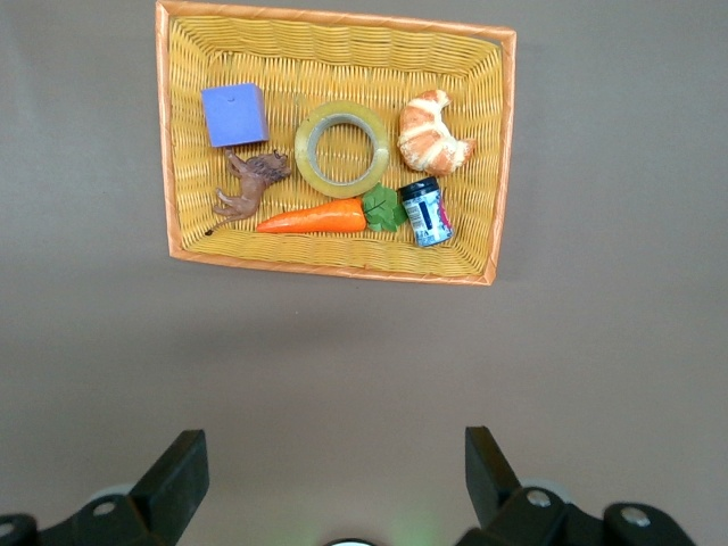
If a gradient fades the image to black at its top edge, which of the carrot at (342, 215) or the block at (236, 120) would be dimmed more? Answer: the block
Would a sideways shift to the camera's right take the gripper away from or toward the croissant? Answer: toward
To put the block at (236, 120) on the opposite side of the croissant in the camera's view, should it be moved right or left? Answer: right
